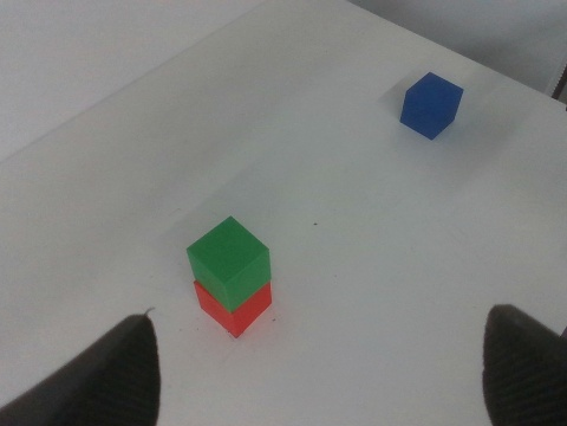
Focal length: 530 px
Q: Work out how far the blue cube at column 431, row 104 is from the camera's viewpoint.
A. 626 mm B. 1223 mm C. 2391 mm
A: A. 626 mm
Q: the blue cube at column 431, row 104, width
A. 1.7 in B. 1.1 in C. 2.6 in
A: C. 2.6 in
